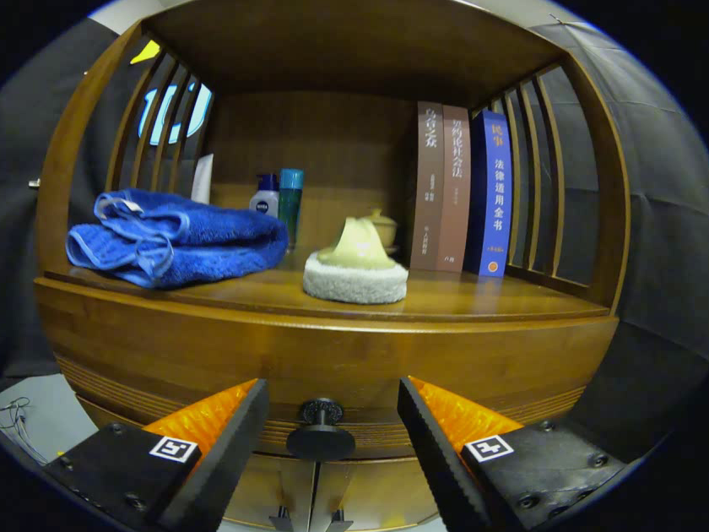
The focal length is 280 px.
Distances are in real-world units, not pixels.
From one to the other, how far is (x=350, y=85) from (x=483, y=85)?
0.822 ft

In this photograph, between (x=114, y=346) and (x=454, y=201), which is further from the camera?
(x=454, y=201)

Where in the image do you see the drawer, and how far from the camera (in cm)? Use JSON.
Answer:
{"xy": [330, 364], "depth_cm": 14.3}

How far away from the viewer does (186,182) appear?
39.2cm

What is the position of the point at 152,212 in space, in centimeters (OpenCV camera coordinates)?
(-17.7, -5.7, 19.3)

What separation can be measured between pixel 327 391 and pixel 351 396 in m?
0.015

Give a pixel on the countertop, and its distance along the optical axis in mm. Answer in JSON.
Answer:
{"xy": [465, 301], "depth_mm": 200}

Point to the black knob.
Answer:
[321, 431]

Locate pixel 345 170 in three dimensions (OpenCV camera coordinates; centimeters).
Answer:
(-1.4, -20.1, 47.9)

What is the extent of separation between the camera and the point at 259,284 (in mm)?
204

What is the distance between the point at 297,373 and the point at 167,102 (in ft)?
1.486

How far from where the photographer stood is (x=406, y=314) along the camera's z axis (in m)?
0.161

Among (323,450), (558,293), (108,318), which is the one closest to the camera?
(323,450)

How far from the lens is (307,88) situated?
43.6cm

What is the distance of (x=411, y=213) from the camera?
0.368 metres

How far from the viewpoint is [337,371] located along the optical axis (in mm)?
144

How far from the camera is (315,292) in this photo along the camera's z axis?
0.610ft

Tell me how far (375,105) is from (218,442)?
0.599 metres

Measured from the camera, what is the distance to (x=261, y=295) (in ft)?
0.573

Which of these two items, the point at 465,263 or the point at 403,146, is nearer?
the point at 465,263
